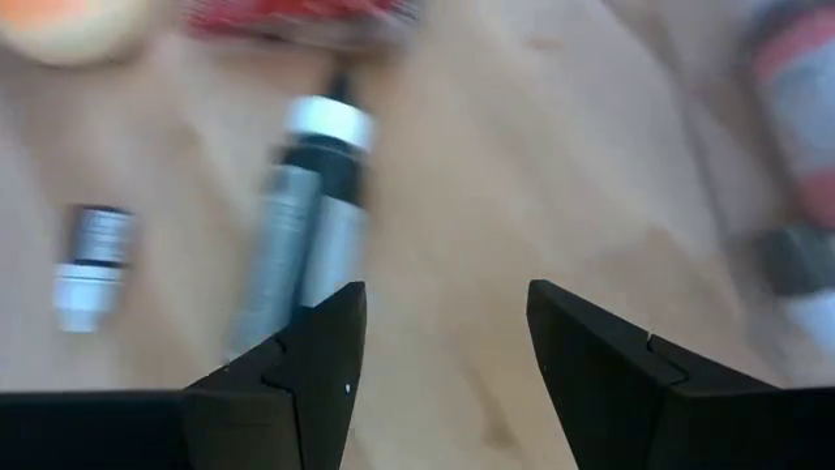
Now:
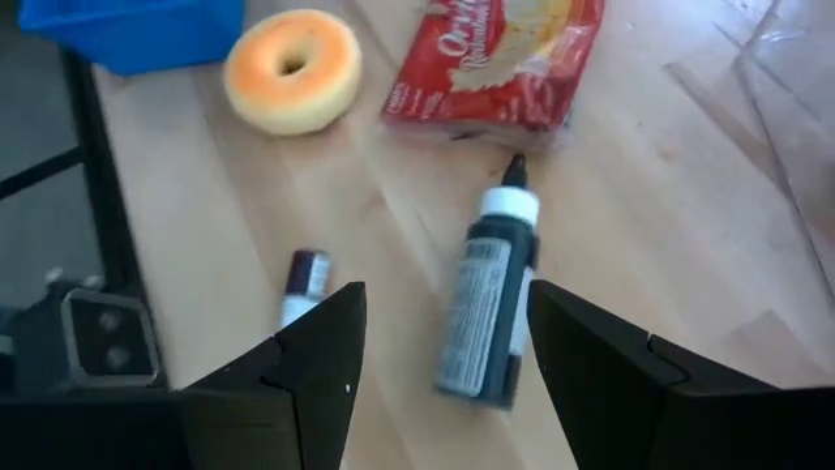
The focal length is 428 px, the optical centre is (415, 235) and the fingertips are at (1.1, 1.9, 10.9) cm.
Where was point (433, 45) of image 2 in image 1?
out of view
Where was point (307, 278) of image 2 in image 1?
[88, 241]
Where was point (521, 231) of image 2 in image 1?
[330, 154]
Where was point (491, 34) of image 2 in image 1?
out of view
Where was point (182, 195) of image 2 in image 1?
out of view
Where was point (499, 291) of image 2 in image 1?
[301, 231]
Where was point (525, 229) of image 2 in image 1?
[338, 150]
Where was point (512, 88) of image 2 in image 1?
out of view
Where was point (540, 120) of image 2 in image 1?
[362, 8]
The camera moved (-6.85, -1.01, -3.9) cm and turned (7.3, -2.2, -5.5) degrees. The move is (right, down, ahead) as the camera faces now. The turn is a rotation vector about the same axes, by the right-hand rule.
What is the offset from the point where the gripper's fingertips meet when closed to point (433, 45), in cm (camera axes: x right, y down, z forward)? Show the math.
In image 1: out of view, so can't triangulate
Estimated depth ≈ 24.9 cm
Right of the camera = (x - centre x) × depth / focal length = (433 - 415) × 24.9 / 428 = 1.0 cm
Down from the camera = (y - centre y) × depth / focal length = (45 - 235) × 24.9 / 428 = -11.1 cm
Offset = (right, down, depth) - fingertips = (1.0, -11.1, 24.9) - (1.1, 1.9, 10.9) = (-0.1, -13.0, 14.0) cm
Is that point where the fingertips would close? no
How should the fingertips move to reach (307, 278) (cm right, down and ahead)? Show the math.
In image 1: (88, 241)
Lens distortion: small
Corrected for the turn = (88, 241) rotated by (-7.3, 2.2, 5.5) degrees = (110, 265)
Parallax in x = 110 - 307 = -197 px
Pixels from centre = 110 - 415 = -305 px
Depth = (focal length × move right - pixels from centre × move ahead) / parallax = (428 × (-6.85) - (-305) × (-3.9)) / (-197) = (-2931.8 - 1189.5) / (-197) = -4121.3 / (-197) = 20.9 cm
Right of the camera = (x - centre x) × depth / focal length = (307 - 415) × 20.9 / 428 = -5.3 cm
Down from the camera = (y - centre y) × depth / focal length = (278 - 235) × 20.9 / 428 = 2.1 cm
Offset = (right, down, depth) - fingertips = (-5.3, 2.1, 20.9) - (1.1, 1.9, 10.9) = (-6.4, 0.2, 10.0) cm
Is that point where the fingertips would close? no
